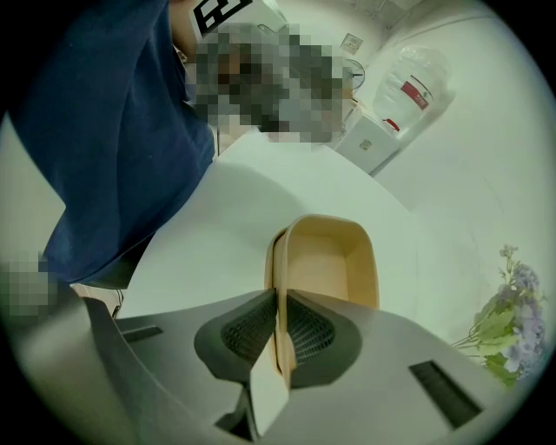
Estimate how far from the lens the small tan container is. Not visible? Then just say 'null'.
Approx. 150 millimetres.

